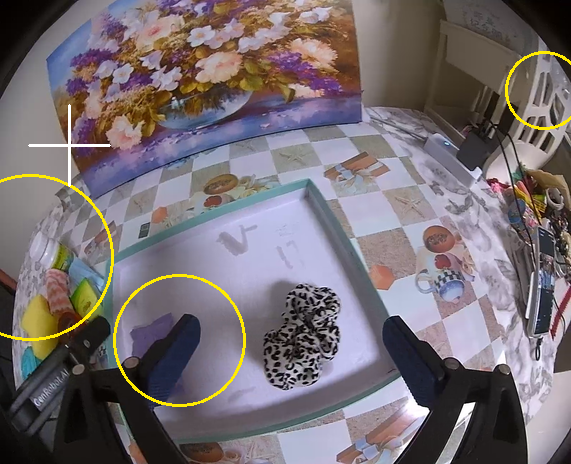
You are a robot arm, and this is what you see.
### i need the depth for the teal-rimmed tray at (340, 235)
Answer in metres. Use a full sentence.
From the viewpoint of this photo, the teal-rimmed tray at (340, 235) is 0.222 meters away.

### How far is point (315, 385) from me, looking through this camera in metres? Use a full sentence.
From the viewpoint of this photo, point (315, 385) is 0.174 meters away.

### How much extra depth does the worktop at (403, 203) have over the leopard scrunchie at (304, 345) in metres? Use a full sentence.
In this image, the worktop at (403, 203) is behind the leopard scrunchie at (304, 345) by roughly 0.101 meters.

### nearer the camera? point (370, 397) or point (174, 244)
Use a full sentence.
Point (370, 397) and point (174, 244) differ in depth, and the closer of them is point (370, 397).

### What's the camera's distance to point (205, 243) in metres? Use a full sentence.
Seen from the camera, point (205, 243) lies at a depth of 0.251 meters.

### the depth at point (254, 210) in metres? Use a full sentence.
The estimated depth of point (254, 210) from the camera is 0.260 meters.

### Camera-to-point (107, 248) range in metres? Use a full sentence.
The distance between the lens and point (107, 248) is 0.268 meters.

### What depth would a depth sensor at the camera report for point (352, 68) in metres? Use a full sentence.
The camera sees point (352, 68) at a depth of 0.273 meters.

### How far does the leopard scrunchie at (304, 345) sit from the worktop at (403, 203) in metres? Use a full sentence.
The distance of the worktop at (403, 203) from the leopard scrunchie at (304, 345) is about 0.222 meters.

